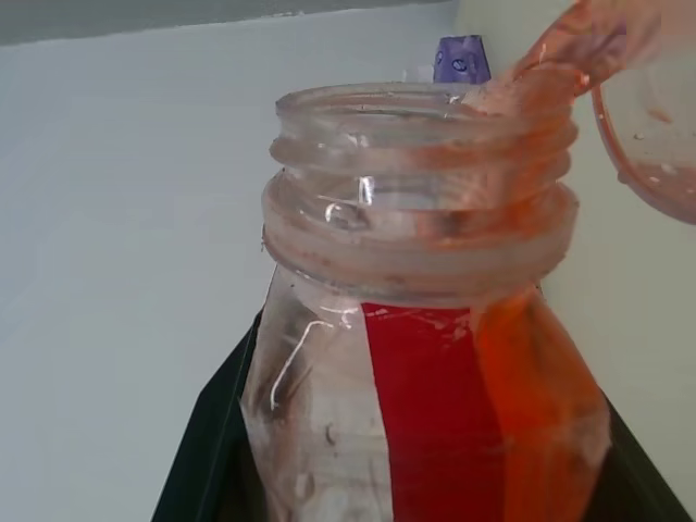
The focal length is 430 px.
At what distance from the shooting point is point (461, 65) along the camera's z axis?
57.3cm

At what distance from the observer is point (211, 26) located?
77.5cm

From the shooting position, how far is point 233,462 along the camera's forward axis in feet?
0.201

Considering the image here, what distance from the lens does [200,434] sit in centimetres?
6.6

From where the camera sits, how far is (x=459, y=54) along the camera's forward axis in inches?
23.00

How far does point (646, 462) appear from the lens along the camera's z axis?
0.226ft

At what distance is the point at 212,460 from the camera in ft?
0.198

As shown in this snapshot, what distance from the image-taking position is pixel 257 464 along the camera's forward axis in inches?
2.52

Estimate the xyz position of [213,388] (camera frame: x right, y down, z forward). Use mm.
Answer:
(-23, 22, 74)

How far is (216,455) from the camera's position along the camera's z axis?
6.1cm
